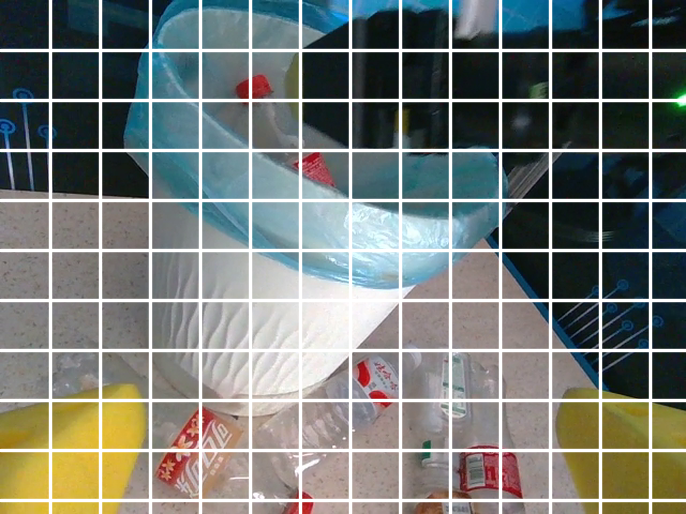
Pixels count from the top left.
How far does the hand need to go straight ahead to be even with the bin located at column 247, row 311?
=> about 0.171 meters
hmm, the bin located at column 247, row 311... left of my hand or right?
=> left
